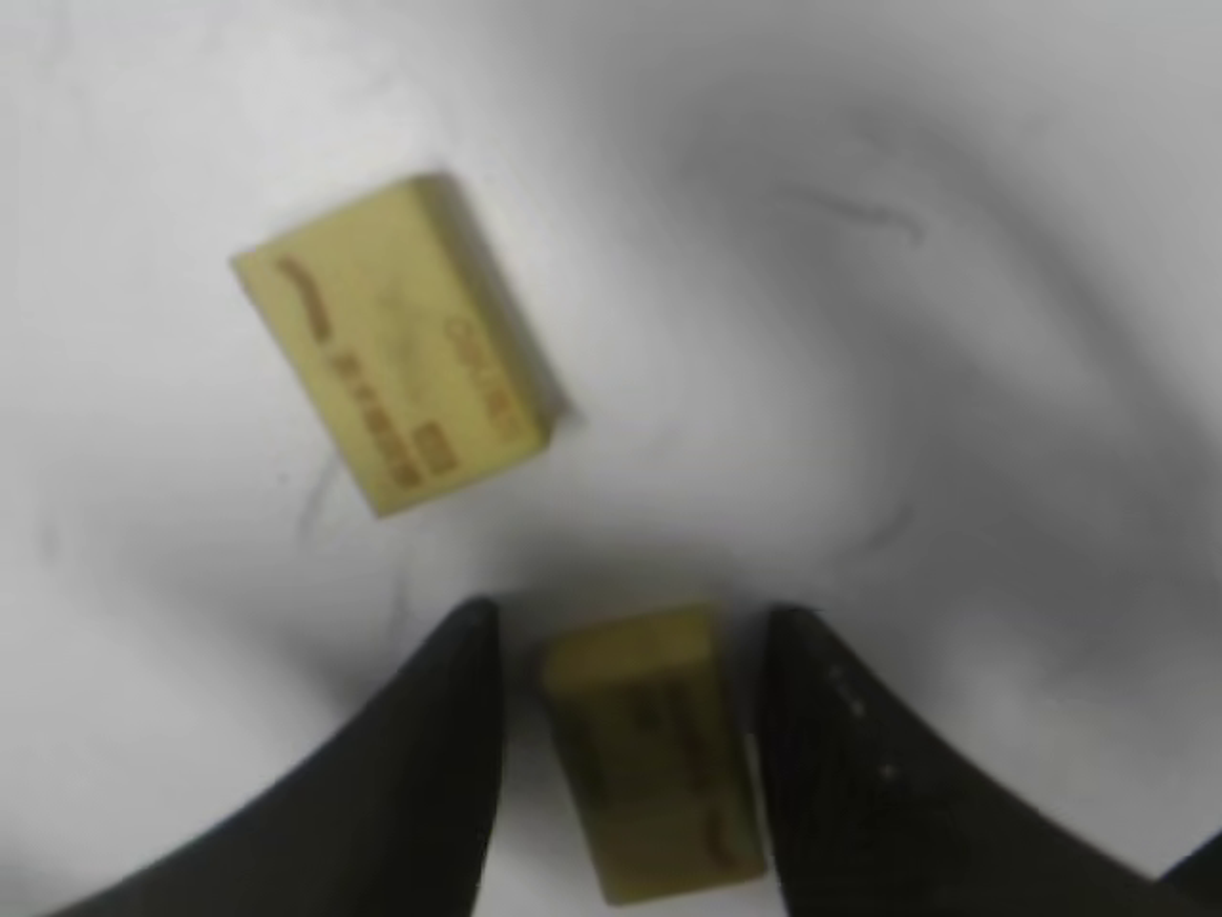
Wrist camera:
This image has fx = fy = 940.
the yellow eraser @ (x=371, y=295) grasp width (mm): 21
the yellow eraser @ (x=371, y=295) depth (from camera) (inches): 4
